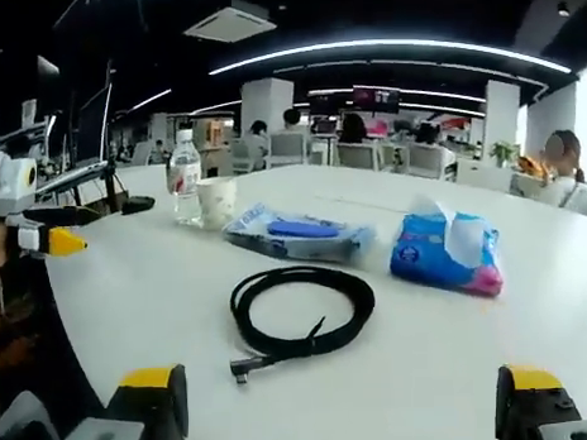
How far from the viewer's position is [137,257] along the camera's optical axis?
0.363 metres

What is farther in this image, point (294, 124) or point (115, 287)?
point (294, 124)

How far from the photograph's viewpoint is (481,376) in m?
0.133

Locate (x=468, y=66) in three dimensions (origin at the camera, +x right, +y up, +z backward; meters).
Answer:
(3.089, 3.067, -3.631)

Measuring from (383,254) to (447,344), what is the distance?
0.568 ft

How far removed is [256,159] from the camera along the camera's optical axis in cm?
372.4

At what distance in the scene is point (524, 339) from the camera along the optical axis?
15.4cm

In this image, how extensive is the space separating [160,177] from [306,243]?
6.357 feet

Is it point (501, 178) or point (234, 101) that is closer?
point (501, 178)

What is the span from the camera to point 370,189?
736 mm

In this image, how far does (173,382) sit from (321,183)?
2.517 ft

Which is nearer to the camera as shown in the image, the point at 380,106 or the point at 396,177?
the point at 396,177

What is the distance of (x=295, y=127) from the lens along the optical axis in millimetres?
3310

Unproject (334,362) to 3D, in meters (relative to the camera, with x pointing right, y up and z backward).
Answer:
(0.027, -0.103, -0.172)

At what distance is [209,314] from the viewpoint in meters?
0.234

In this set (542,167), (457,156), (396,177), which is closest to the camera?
(396,177)

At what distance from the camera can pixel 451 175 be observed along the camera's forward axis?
9.295 ft

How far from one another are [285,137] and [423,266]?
10.232 feet

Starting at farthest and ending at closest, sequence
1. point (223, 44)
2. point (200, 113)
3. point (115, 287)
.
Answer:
point (200, 113), point (223, 44), point (115, 287)

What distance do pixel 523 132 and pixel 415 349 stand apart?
6.043 meters

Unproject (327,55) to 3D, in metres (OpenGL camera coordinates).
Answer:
(0.510, 3.232, -4.463)

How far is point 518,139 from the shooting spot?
12.376 ft

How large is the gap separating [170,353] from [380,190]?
0.667 meters
